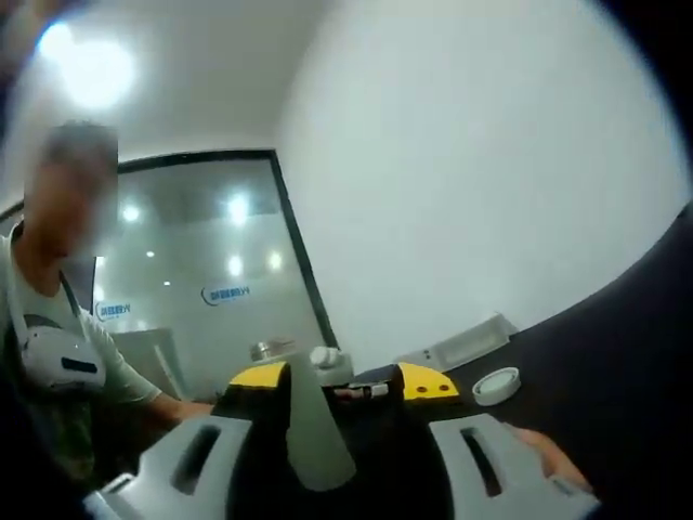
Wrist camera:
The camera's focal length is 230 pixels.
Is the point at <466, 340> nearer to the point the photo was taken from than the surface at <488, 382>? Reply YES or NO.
NO
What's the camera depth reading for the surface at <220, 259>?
1048 millimeters
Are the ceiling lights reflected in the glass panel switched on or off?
The lights are switched on.
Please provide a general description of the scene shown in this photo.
The photo shows an indoor space with a large plain wall and a dark-framed glass panel bearing logos. A person with a device hanging from the neck is on the left, and several objects rest on a dark surface. Parts of a gripper appear in the foreground.
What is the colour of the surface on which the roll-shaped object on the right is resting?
The surface is black.
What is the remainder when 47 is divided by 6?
The remainder is five.
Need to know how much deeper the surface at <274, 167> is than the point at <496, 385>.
1287 millimeters
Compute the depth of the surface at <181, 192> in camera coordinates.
1103 millimeters
